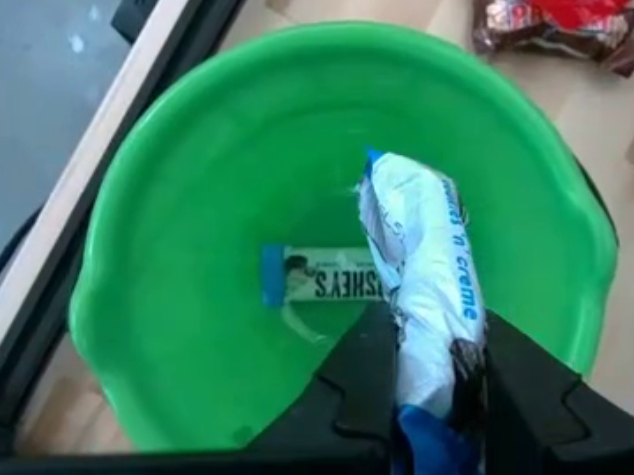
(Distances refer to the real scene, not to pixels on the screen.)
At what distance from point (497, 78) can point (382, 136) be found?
8.0 cm

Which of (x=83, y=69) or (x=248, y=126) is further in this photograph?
(x=83, y=69)

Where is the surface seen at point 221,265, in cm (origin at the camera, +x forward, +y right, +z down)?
(27.5, -4.4, 1.3)

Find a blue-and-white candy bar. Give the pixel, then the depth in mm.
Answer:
(422, 255), 99 mm

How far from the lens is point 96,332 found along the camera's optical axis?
0.182 metres

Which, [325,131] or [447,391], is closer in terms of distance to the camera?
[447,391]

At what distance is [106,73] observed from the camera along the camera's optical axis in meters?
1.188

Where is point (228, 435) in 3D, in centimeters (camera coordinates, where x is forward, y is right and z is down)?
(21.2, -3.1, 7.2)

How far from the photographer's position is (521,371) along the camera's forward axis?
0.075 metres

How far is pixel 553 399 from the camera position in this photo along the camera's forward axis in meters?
0.067

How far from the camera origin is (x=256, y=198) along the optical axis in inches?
11.20

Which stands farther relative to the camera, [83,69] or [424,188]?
[83,69]

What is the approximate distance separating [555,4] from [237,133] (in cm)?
18.6

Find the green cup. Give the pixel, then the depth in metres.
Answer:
(182, 211), 0.225 metres

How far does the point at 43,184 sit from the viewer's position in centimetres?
119.6

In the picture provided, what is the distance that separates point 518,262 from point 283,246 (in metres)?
0.132

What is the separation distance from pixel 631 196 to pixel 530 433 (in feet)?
0.949

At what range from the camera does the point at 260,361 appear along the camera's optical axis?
0.884 feet

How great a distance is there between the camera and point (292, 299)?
30.5 centimetres
